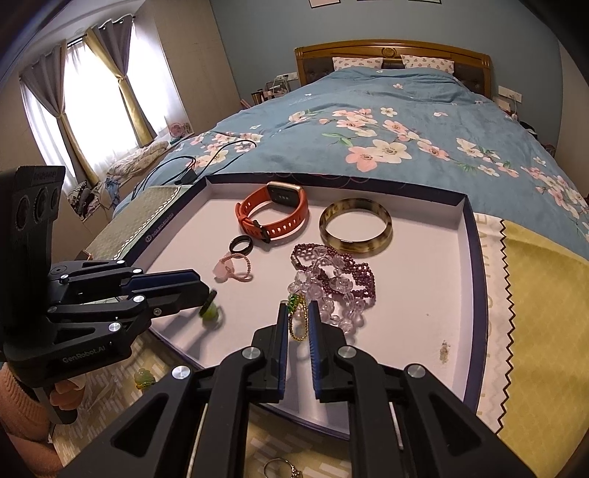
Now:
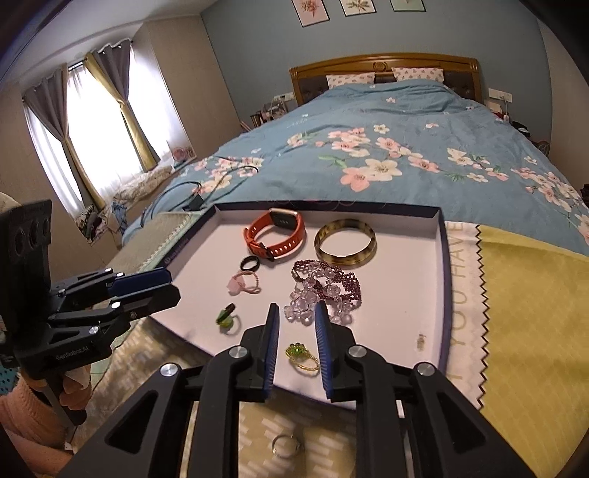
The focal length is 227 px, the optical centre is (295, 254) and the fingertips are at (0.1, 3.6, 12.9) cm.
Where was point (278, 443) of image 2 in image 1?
[271, 467]
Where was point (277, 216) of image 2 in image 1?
[275, 190]
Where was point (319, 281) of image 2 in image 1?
[325, 271]
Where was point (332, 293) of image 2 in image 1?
[342, 288]
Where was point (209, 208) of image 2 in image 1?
[199, 180]
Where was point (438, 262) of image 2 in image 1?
[464, 257]
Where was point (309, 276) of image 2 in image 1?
[312, 264]
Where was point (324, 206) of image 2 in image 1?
[332, 182]
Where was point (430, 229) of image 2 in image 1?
[453, 218]
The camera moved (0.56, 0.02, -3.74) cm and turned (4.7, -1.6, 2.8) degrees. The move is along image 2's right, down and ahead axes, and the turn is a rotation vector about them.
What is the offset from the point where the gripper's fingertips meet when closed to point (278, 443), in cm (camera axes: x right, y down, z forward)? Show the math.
In image 1: (271, 467)
Lens distortion: too large to triangulate
Depth by eye ≈ 11.0 cm
Right of the camera ≈ -1.1 cm
Down from the camera ≈ 12.4 cm
From the fingertips = (right, down, depth) − fingertips = (-1.1, 12.4, 11.0) − (0.1, 3.6, 12.9) = (-1.2, 8.8, -1.9) cm
Between the fingers? no
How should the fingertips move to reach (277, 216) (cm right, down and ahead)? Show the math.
In image 1: (275, 190)
Lens distortion: small
Corrected for the turn = (275, 190) rotated by (-4.7, 1.6, -2.8) degrees = (279, 211)
Shift in y = 211 − 216 = -5 px, too small to triangulate
Depth by eye ≈ 26.2 cm
Right of the camera ≈ -2.2 cm
Down from the camera ≈ -4.5 cm
From the fingertips = (right, down, depth) − fingertips = (-2.2, -4.5, 26.2) − (0.1, 3.6, 12.9) = (-2.3, -8.1, 13.3) cm
Between the fingers? no
